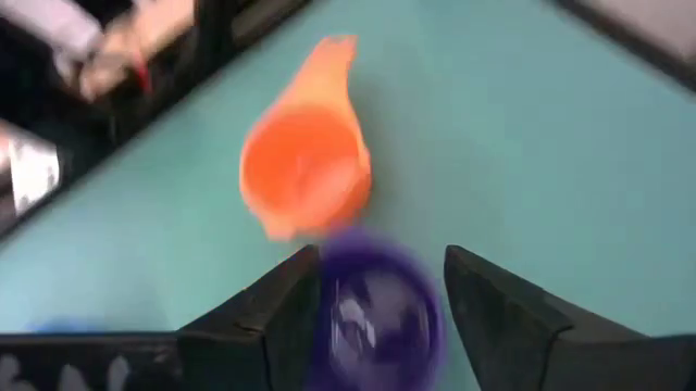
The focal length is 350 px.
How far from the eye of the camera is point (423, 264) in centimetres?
21.2

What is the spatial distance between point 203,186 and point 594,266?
267 millimetres

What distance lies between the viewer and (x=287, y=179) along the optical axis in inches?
9.16

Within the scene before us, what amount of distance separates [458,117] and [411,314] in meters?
0.132

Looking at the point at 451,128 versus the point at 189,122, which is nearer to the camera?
the point at 451,128

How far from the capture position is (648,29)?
0.220m

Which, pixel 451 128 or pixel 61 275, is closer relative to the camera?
pixel 451 128

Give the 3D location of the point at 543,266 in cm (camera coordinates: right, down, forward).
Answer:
(10.6, 3.7, 19.4)

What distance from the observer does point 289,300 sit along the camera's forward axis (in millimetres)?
71

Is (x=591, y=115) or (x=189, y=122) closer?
(x=591, y=115)

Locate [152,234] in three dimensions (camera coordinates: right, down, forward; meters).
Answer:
(-0.157, 0.028, 0.277)

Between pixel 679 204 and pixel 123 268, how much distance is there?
0.368 metres

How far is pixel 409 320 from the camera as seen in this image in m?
0.199

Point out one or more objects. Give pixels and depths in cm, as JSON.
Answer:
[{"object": "purple cup", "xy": [375, 316], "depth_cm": 20.5}]

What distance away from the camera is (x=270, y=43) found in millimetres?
308

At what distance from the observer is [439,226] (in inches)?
8.54

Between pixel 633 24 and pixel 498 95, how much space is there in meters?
0.094

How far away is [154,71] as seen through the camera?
1.039 ft
